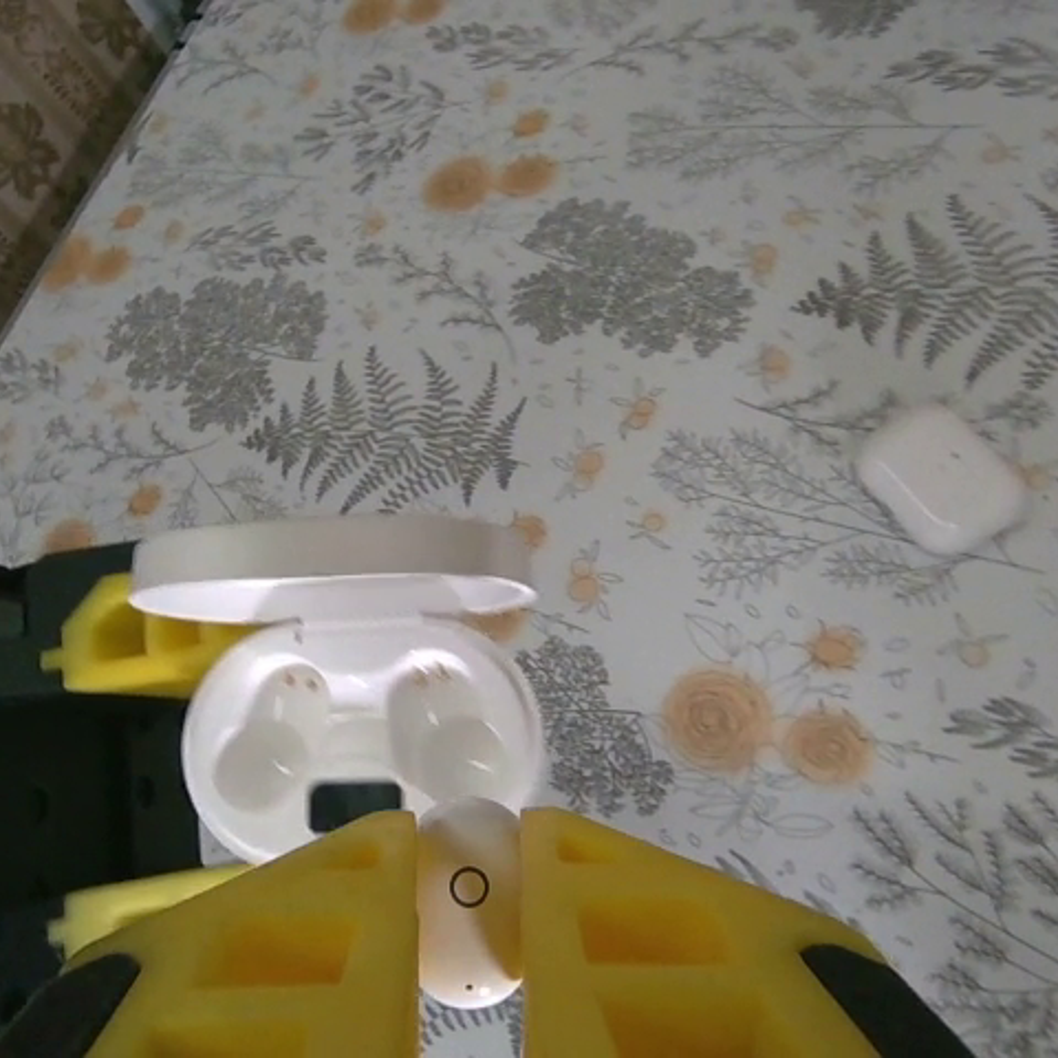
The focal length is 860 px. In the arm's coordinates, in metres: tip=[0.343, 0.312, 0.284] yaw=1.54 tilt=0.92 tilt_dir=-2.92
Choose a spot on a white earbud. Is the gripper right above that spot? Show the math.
White earbud: pixel (470, 913)
Spot straight below the gripper: (466, 856)
Error right in the image ≈ 0.000 m
Error up in the image ≈ -0.006 m
Image right, in the arm's axes = (cos(yaw), sin(yaw)) = (cos(1.54), sin(1.54)) = (0.031, 1.000)
Image up, in the arm's axes = (-sin(yaw), cos(yaw)) = (-1.000, 0.031)
Move = error right × image right + error up × image up = 0.000 × (0.031, 1.000) + (-0.006) × (-1.000, 0.031) = (0.006, 0.000) m
Target = tip + move = (0.343, 0.312) + (0.006, 0.000) = (0.349, 0.312) m
Distance to move = √(0.006² + 0.000²) = 0.006 m
Lined up (within 0.02 m)? 0.006 < 0.02, so yes
